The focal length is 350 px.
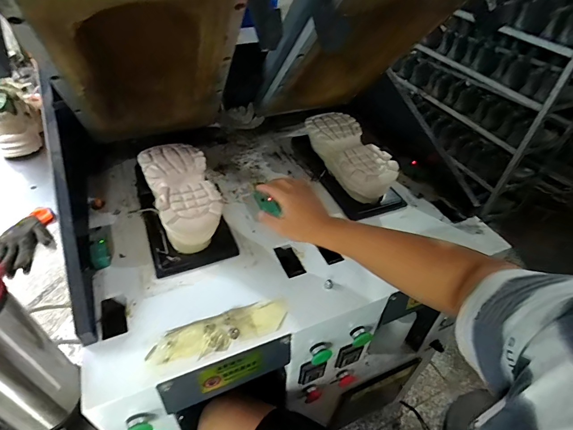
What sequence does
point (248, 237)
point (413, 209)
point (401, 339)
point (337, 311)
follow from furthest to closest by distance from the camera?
1. point (401, 339)
2. point (413, 209)
3. point (248, 237)
4. point (337, 311)

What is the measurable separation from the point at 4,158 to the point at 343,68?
1.111 metres

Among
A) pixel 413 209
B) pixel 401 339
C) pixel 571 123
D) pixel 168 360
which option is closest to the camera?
pixel 168 360

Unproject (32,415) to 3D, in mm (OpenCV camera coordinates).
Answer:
(-369, 290, 506)

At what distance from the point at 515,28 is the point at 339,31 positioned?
1659 mm

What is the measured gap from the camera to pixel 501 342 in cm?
31.1

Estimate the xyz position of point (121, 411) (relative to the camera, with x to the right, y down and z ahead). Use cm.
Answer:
(-23.6, 28.2, 49.9)

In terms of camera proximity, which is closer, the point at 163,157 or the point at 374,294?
the point at 374,294

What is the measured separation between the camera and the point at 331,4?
49.0cm

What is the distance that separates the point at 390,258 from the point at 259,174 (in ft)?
1.442

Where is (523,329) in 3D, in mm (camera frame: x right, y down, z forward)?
(199, 96, 292)

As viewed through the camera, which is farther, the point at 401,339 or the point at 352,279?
the point at 401,339

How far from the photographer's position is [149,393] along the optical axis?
0.492 m

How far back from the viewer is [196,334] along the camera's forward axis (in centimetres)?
53.6

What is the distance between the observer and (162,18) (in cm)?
48.4

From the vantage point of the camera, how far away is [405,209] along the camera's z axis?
76.9 cm

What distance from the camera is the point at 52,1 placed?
1.226ft

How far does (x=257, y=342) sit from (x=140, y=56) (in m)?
0.520

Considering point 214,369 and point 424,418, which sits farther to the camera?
point 424,418

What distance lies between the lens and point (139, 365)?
1.637 feet

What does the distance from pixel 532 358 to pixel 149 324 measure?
0.496 meters

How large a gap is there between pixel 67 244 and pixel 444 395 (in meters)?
1.441

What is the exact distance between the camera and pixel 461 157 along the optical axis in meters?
2.157
